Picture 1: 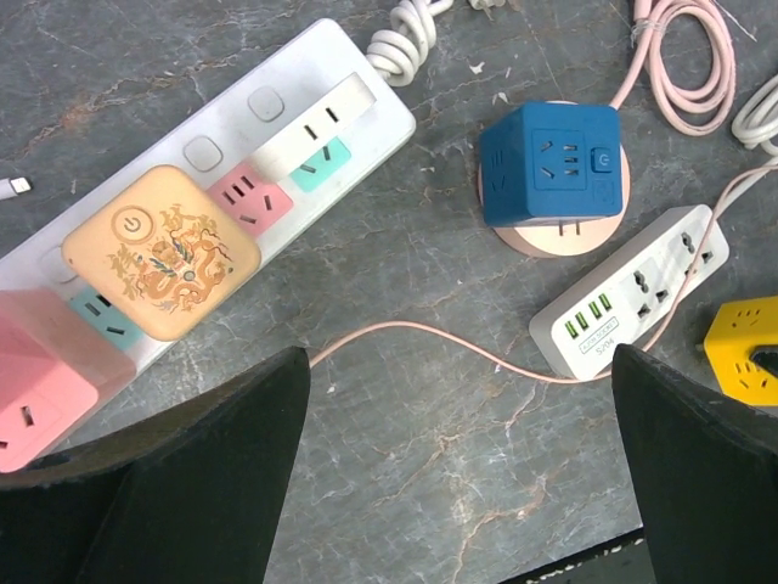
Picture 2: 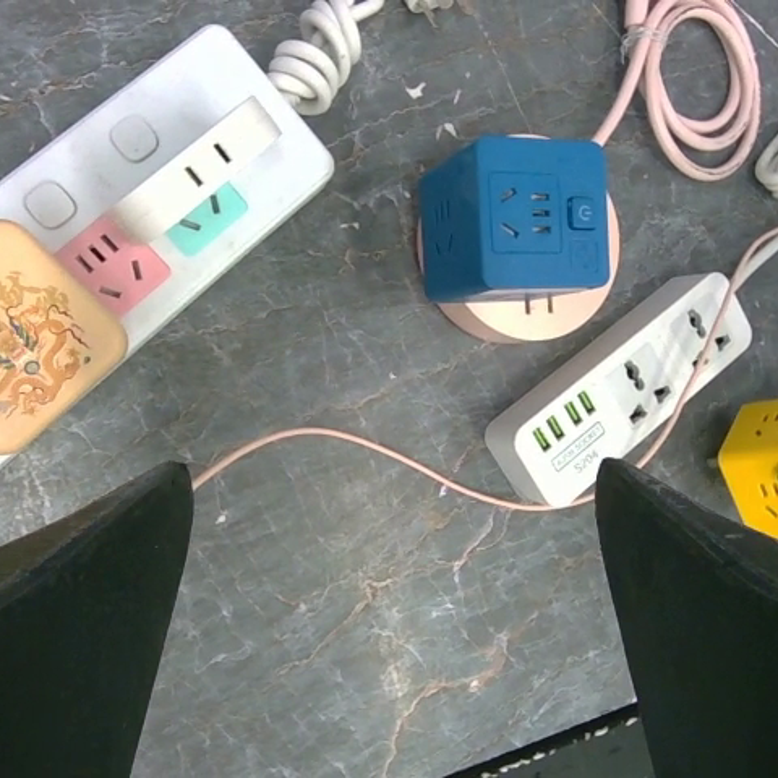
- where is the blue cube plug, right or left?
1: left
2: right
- 2
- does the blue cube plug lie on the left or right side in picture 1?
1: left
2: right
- 2
